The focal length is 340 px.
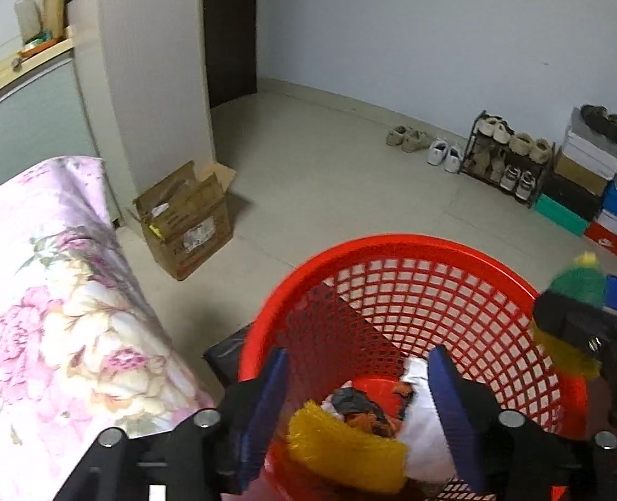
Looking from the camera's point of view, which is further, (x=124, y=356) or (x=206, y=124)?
(x=206, y=124)

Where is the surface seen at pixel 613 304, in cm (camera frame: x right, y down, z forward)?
(16.2, 2.7, 12.5)

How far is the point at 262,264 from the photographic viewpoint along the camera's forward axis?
1.093m

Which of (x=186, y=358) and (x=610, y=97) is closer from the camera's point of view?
(x=186, y=358)

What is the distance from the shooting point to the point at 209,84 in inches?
74.37

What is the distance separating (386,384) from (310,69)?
2.073 metres

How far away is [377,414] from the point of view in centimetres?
25.2

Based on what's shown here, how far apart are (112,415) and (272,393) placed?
0.091 m

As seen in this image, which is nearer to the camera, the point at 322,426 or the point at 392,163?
the point at 322,426

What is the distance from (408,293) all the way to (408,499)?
0.556 feet

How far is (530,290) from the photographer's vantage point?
7.66 inches

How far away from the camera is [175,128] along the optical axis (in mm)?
941

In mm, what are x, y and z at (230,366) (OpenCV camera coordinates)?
(-81, 115, 321)

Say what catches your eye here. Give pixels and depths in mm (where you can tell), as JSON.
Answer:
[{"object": "open cardboard box", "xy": [186, 220], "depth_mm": 965}, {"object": "yellow foam net", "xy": [348, 450]}, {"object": "red mesh basket", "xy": [411, 250]}, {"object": "shoe rack", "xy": [510, 158], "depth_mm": 1294}, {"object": "floral pink cloth", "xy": [27, 346]}]

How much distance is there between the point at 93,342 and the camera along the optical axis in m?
0.152

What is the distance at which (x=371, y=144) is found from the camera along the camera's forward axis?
64.91 inches

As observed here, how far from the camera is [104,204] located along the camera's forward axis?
32.2 centimetres

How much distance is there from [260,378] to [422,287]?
0.178 meters
